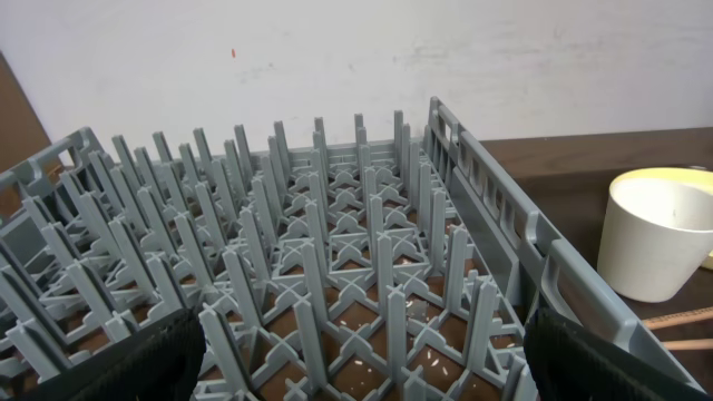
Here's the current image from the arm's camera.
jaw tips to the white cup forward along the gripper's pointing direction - 15 centimeters
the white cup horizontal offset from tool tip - Right by 22 centimeters
